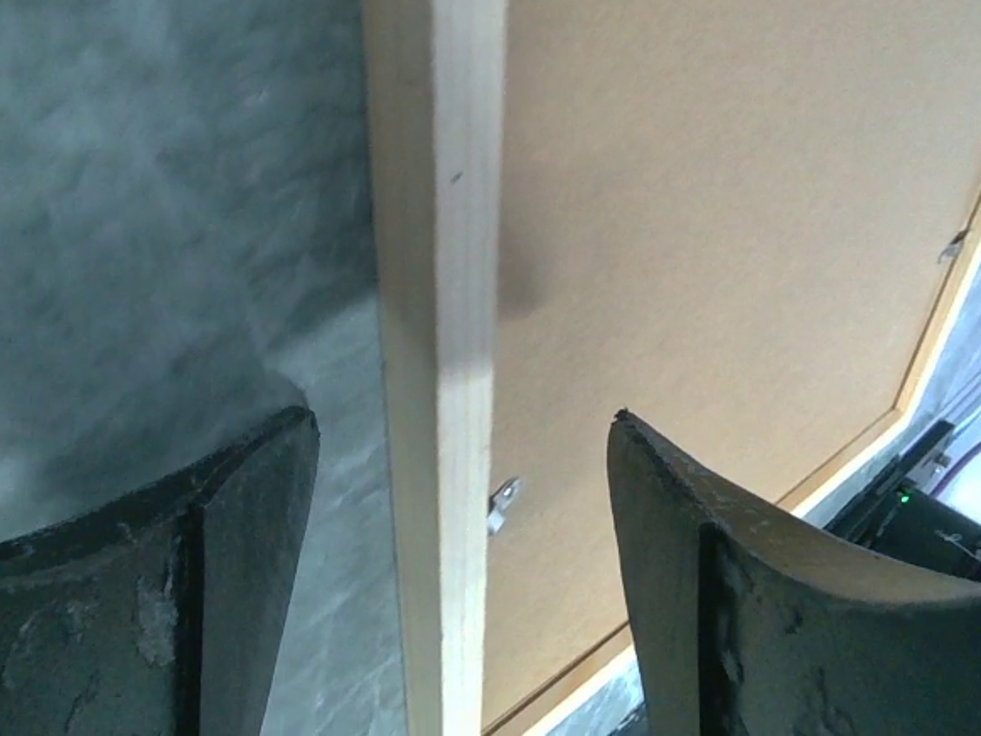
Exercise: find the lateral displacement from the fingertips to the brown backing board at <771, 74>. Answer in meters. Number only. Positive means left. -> -0.079
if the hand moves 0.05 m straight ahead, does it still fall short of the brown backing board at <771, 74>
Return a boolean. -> True
